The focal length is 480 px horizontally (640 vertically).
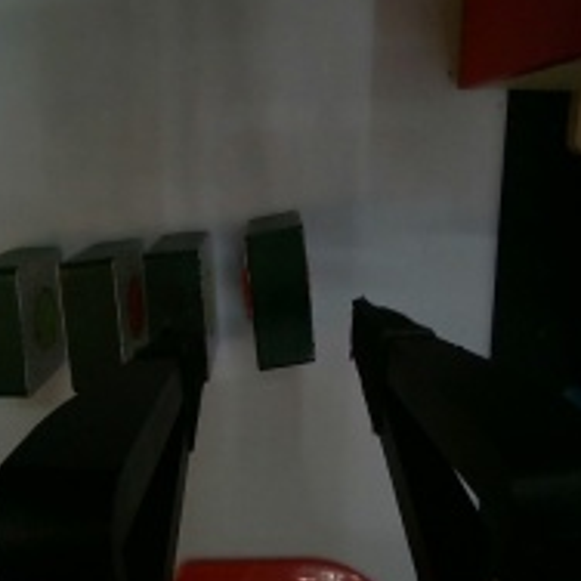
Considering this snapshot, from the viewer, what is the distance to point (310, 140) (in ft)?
0.656

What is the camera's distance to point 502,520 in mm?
77

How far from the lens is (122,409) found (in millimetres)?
88

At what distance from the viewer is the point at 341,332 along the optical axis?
0.212 meters

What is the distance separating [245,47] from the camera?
0.635 ft

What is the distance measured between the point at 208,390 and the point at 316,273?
62 millimetres

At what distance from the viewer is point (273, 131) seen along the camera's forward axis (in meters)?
0.199

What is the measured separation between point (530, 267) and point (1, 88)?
0.750 ft

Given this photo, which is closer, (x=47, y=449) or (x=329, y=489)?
(x=47, y=449)

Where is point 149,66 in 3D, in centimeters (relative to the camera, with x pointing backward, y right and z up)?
(-19.4, -5.8, 6.9)

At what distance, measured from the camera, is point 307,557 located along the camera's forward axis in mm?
227

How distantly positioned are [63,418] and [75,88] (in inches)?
5.72

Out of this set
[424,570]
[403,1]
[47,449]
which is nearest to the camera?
[47,449]

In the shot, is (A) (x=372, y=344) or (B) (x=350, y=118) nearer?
(A) (x=372, y=344)

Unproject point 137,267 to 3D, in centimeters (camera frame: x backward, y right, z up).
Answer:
(-18.9, -6.1, 0.7)

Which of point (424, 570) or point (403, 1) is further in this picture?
point (403, 1)

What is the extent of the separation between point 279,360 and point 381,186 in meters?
0.070

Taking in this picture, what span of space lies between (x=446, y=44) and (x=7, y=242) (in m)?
0.197

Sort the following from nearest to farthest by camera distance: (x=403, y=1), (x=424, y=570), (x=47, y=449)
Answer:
(x=47, y=449) < (x=424, y=570) < (x=403, y=1)

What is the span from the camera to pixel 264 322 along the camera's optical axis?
17.8 centimetres

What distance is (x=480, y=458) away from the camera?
3.20 inches

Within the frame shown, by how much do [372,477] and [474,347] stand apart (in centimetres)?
6.2

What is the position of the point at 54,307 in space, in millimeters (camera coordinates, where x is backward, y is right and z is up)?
(-198, -100, -5)
